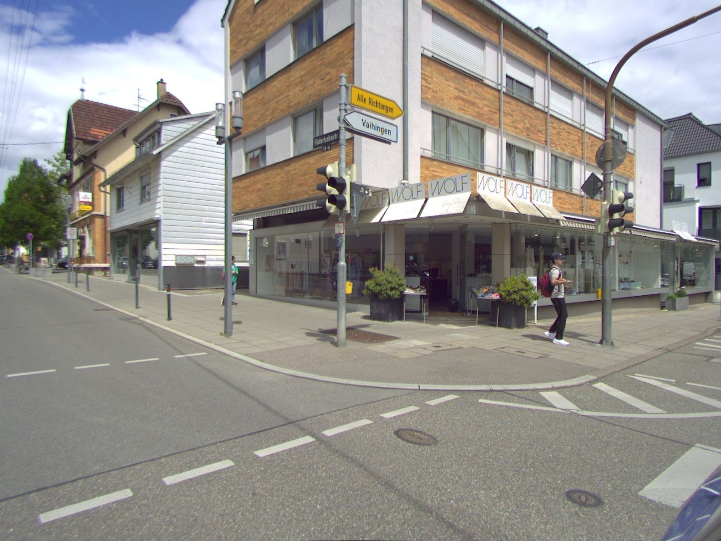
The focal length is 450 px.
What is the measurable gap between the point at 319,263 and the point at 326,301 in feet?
18.8

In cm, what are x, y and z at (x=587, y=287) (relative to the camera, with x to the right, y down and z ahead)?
(812, 60, 1607)

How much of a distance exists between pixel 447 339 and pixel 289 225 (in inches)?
333

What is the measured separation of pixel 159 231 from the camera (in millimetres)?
19751

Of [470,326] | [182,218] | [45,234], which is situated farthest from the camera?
[45,234]

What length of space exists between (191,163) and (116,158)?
15240 millimetres

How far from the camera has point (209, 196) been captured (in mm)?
21100

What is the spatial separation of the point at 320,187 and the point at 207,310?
6612 millimetres

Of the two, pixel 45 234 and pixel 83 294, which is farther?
pixel 45 234

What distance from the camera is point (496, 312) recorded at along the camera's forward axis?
1106 centimetres

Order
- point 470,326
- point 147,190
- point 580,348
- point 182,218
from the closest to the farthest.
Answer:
point 580,348, point 470,326, point 182,218, point 147,190

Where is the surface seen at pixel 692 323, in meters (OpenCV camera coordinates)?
(9.55, 1.48, 12.99)

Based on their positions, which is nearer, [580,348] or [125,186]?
[580,348]

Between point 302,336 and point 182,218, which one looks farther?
point 182,218

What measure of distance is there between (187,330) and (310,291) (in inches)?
326

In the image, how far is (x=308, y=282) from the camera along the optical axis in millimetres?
16878

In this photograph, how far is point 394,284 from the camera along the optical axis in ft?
35.7

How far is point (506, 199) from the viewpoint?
1008 centimetres

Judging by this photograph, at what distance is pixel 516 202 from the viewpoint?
1035 cm

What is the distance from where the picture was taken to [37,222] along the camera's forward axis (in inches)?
1340

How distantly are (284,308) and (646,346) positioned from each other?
9091mm

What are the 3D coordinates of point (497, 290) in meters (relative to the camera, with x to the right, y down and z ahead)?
(3.33, 0.47, 10.93)

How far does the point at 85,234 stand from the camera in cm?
3354
